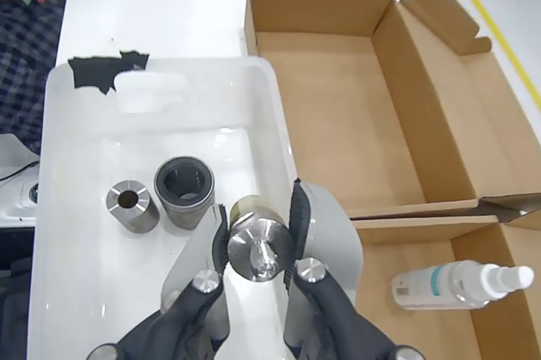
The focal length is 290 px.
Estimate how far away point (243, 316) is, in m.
0.285
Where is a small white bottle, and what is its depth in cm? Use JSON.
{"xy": [468, 284], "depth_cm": 21.8}
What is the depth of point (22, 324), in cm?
52.3
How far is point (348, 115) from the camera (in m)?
0.387
